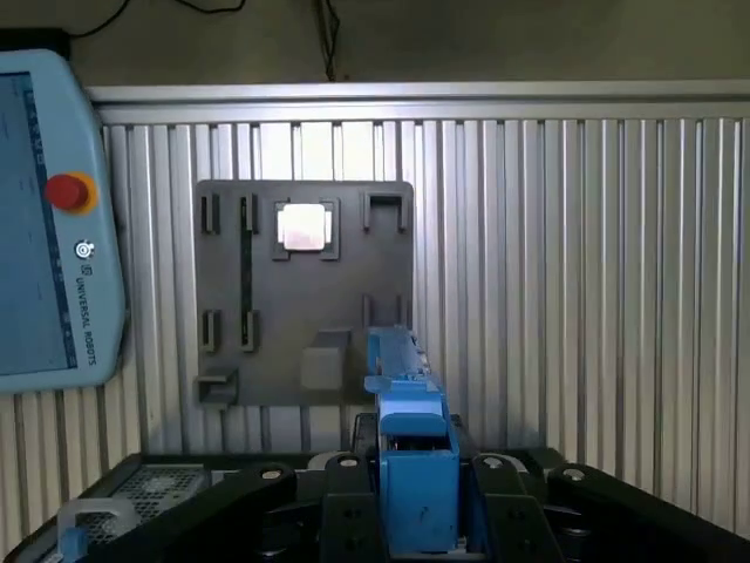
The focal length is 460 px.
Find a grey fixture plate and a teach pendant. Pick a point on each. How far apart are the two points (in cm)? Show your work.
Grey fixture plate: pixel (305, 293), depth ~ 44.0 cm
Teach pendant: pixel (48, 223), depth ~ 40.1 cm
Difference in the image plane ~ 22.9 cm
Depth difference = 44.0 - 40.1 = 3.9 cm
Straight-line distance = sqrt(difference in the image plane**2 + depth difference**2) = sqrt(22.9**2 + 3.9**2) = 23.2 cm
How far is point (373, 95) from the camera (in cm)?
44.1
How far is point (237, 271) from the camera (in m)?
0.435
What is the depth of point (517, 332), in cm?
45.4
